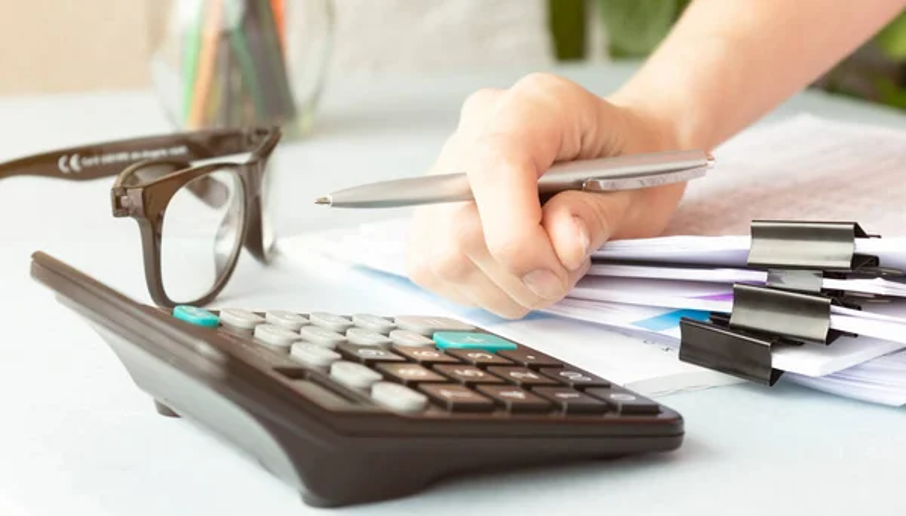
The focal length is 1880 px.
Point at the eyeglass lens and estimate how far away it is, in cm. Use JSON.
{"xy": [201, 234], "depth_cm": 66.1}
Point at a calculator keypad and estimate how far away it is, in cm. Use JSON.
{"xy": [426, 367], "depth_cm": 49.3}
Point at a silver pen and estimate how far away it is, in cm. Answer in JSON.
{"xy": [547, 184], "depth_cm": 59.5}
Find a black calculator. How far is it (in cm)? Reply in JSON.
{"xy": [363, 393], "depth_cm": 46.5}
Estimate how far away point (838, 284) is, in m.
0.53
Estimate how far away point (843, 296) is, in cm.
54.1
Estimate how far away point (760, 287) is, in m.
0.54
